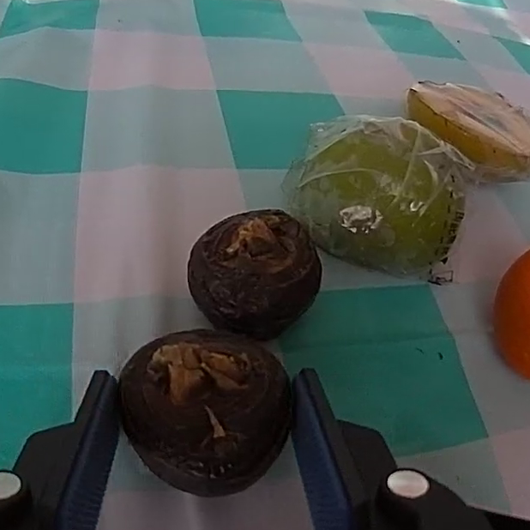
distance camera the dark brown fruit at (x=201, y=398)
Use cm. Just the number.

10.7

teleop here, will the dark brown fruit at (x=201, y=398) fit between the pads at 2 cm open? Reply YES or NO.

NO.

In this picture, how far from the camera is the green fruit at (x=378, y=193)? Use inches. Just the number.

5.9

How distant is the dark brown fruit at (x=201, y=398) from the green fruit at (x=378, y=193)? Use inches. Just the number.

3.3

